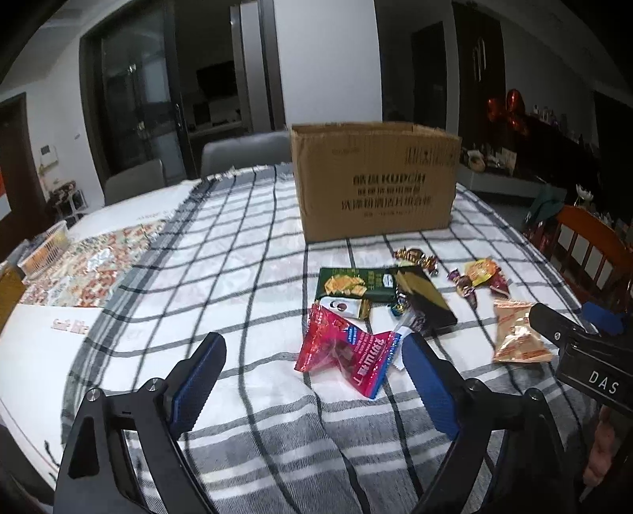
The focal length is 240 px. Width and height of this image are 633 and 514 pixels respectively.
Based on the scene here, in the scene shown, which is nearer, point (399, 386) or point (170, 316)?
point (399, 386)

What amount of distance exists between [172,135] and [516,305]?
6.324 ft

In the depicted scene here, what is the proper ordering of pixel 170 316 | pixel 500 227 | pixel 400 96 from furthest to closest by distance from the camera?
pixel 400 96, pixel 500 227, pixel 170 316

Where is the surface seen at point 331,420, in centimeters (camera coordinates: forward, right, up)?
(15.8, 1.3, -11.4)

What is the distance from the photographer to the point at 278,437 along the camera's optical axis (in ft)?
0.49

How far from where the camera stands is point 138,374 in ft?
0.62

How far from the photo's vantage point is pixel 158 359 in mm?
204

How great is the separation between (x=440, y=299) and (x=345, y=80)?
4.754 ft

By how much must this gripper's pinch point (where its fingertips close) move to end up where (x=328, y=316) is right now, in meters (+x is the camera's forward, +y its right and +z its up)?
(0.062, 0.012, -0.003)

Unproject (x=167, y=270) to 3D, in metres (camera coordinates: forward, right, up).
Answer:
(0.326, -0.224, -0.002)

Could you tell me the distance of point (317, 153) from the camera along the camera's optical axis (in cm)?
26.0

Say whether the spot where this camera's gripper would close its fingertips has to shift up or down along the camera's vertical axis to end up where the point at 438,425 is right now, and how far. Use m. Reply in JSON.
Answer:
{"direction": "down", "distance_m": 0.020}

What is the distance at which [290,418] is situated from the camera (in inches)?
6.36

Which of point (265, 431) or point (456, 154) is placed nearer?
point (265, 431)

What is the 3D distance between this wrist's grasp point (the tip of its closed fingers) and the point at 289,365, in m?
0.09

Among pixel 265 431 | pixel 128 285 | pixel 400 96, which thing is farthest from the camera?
pixel 400 96

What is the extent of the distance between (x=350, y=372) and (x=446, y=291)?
155 millimetres

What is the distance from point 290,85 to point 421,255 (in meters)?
1.38

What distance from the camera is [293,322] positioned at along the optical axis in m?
0.24

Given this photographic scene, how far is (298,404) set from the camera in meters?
0.17

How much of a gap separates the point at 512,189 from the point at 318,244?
2.72 meters

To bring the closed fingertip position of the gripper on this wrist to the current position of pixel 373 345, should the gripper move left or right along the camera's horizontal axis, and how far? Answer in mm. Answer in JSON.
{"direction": "right", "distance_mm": 46}

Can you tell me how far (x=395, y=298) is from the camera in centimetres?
23.9

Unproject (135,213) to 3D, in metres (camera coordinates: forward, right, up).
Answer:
(0.578, -0.539, 0.169)

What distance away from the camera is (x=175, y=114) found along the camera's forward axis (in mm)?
1206

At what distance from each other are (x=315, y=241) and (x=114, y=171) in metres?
2.12
